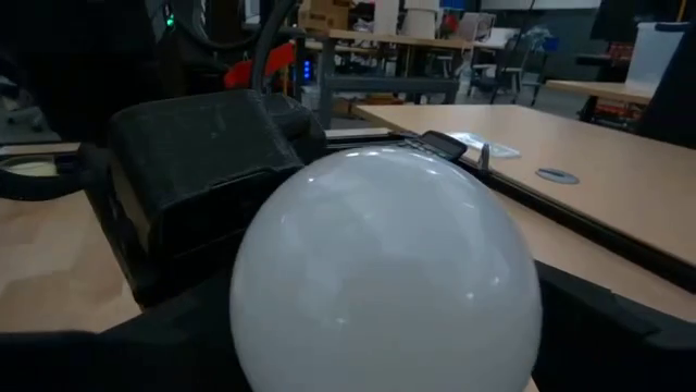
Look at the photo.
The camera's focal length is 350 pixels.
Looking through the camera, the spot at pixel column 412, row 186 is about 7.2 cm away.
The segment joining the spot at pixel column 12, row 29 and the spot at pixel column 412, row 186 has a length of 13.3 cm.
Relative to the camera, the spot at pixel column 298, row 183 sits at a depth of 7.7 cm.
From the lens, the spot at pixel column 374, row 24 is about 222.1 cm away.
